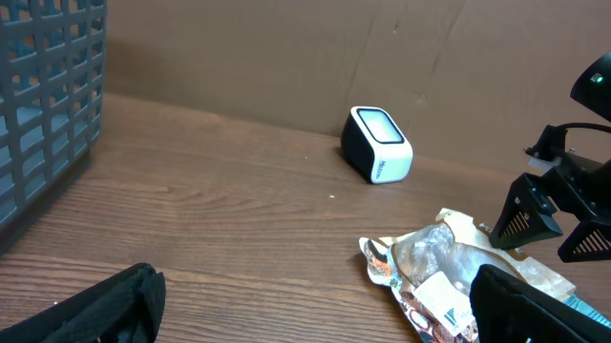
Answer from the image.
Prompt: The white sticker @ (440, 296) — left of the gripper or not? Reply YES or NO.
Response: NO

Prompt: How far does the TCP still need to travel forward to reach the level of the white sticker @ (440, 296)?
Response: About 138 mm, forward only.

